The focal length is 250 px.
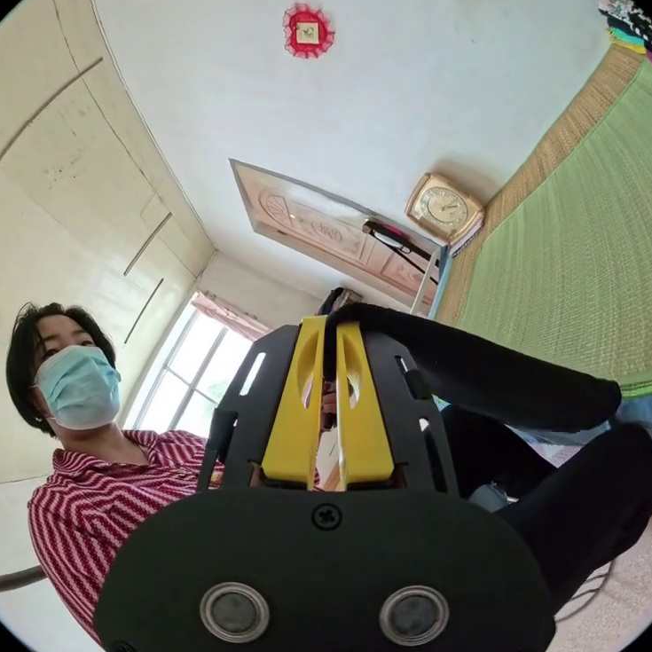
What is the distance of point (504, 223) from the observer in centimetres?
91.8

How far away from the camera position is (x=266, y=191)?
208.4 centimetres

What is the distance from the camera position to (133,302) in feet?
8.996

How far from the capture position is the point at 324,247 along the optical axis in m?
2.653

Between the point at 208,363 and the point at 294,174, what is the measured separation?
3229 mm

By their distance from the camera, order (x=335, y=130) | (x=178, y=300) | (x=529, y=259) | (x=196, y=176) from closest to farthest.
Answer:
1. (x=529, y=259)
2. (x=335, y=130)
3. (x=196, y=176)
4. (x=178, y=300)

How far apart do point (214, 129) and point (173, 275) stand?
238.9 cm

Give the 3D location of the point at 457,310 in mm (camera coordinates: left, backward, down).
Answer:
(-639, -1119, -78)

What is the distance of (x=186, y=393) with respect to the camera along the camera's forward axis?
3.708 meters

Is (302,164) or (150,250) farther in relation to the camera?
(150,250)

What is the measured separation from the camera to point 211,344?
12.758 feet

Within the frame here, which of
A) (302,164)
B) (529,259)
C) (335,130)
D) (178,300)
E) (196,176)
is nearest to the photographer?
(529,259)

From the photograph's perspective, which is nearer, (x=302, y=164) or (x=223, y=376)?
(x=302, y=164)

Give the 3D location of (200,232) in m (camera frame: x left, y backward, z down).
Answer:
(1.868, -3.322, -1.382)

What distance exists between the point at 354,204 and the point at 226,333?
3.032 m

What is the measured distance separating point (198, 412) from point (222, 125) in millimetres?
3889

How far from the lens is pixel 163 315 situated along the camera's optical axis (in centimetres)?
348.7

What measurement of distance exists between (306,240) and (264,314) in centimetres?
146.5

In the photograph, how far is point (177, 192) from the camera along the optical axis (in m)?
2.502

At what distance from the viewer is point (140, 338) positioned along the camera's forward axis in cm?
319.6

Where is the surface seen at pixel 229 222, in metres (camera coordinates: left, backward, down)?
(1.219, -2.862, -1.300)

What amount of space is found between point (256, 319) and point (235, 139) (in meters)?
2.528

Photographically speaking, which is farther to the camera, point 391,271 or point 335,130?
point 391,271
